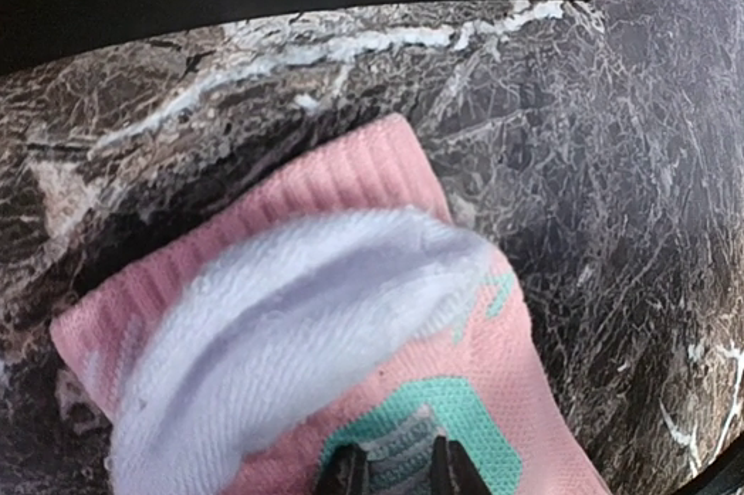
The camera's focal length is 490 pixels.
<question>pointing at the pink fabric seen at x=374, y=168: required horizontal and vertical move</question>
<answer>Left: 5 millimetres; up: 49 millimetres.</answer>
<question>Along the gripper's pointing direction, would the pink fabric seen at x=374, y=168 lie beyond a 81 millimetres advance? (Y/N)</question>
<answer>N.</answer>
